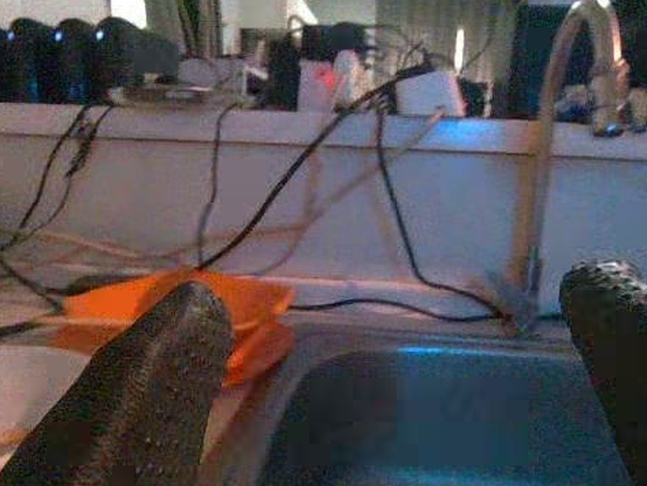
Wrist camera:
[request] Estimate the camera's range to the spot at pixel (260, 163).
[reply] 614 mm
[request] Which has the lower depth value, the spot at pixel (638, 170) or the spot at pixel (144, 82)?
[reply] the spot at pixel (638, 170)
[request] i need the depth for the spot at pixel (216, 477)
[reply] 331 mm
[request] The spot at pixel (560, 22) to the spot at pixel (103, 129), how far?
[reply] 538 mm
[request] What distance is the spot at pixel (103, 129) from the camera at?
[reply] 632 mm
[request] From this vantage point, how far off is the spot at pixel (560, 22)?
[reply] 640 mm
